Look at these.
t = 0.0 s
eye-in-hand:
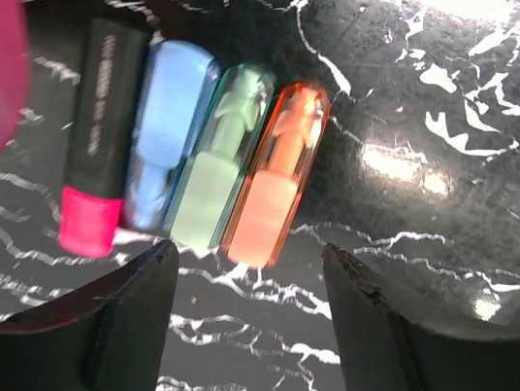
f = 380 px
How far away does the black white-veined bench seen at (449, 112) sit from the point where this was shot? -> 6.0 inches
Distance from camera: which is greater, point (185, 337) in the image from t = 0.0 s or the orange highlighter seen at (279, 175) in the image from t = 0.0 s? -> point (185, 337) in the image from t = 0.0 s
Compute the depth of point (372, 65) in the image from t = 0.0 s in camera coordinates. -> 5.8 inches
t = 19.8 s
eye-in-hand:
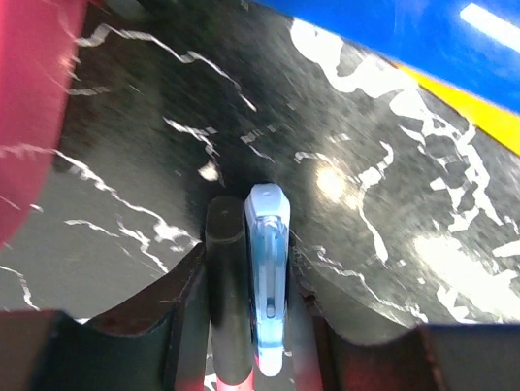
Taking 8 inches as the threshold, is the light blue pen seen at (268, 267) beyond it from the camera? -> no
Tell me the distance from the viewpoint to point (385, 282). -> 6.3 inches
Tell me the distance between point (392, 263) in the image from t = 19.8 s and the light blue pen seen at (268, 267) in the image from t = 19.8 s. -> 2.4 inches
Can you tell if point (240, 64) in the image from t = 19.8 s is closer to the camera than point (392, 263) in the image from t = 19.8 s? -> yes
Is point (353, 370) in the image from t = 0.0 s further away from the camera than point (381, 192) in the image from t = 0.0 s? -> no
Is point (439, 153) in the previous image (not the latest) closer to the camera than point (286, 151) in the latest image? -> no
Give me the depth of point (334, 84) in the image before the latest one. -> 6.0 inches
